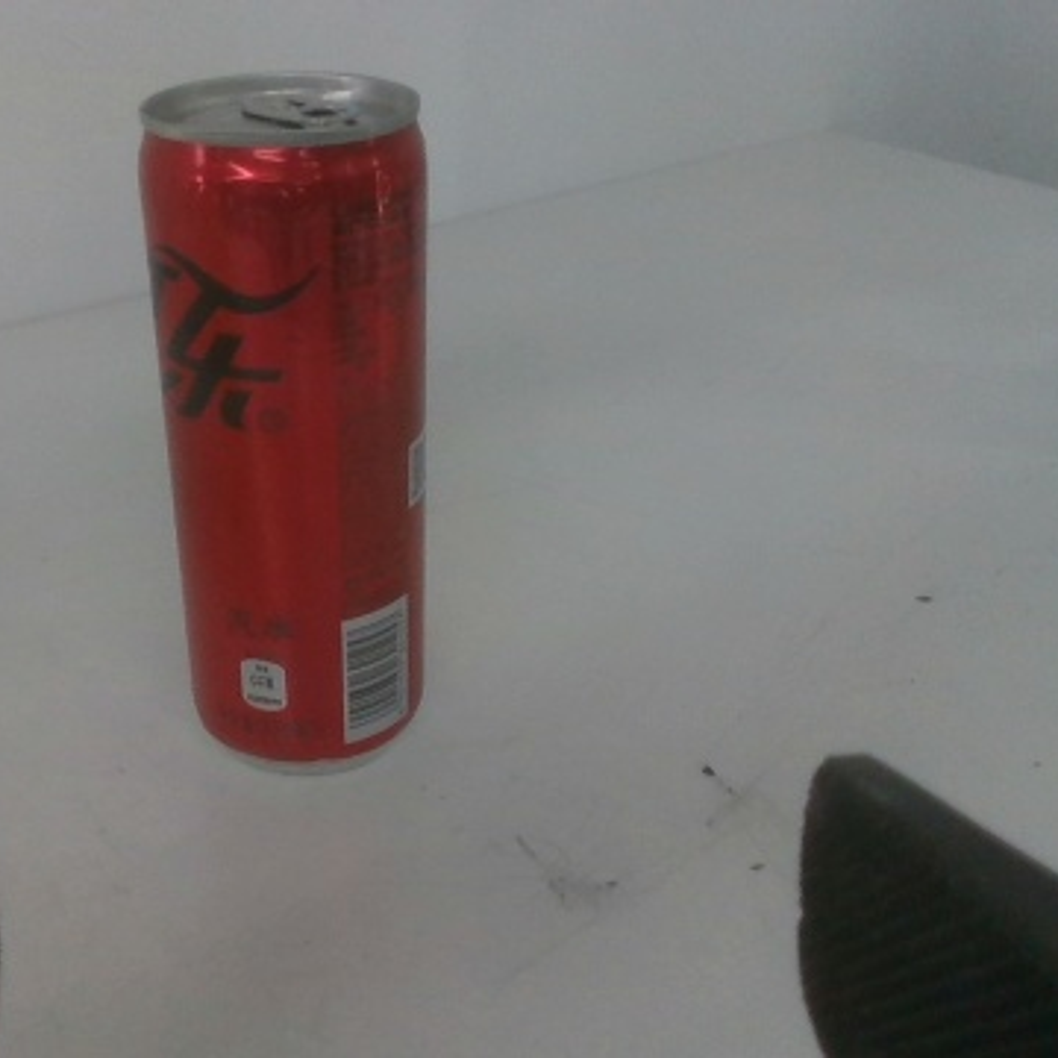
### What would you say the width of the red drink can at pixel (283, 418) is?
5.4 cm

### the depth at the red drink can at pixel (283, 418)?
26.3 cm

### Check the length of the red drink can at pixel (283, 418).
15.4 cm

